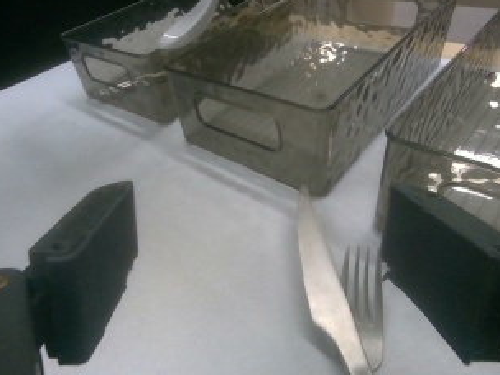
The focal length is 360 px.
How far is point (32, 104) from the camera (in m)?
0.451
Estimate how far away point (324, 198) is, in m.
0.265
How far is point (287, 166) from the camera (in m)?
0.265
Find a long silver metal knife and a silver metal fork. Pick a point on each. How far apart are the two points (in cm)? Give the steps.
Long silver metal knife: pixel (329, 308), depth ≈ 18.9 cm
Silver metal fork: pixel (361, 267), depth ≈ 21.9 cm
Gap in the image plane ≈ 3.1 cm
Depth gap = 21.9 - 18.9 = 3.0 cm
Total distance = √(gap in the image plane² + depth gap²) = √(3.1² + 3.0²) = 4.3 cm
